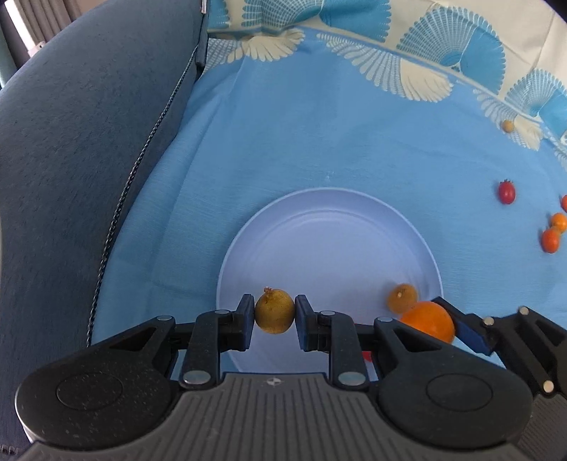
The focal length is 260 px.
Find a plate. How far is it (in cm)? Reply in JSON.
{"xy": [337, 247], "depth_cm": 22.2}
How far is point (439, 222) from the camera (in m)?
0.25
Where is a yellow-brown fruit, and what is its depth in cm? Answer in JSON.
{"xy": [274, 312], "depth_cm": 12.5}
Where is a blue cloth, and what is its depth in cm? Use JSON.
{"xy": [266, 130], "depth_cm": 27.3}
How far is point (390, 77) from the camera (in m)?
0.33
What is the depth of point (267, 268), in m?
0.21
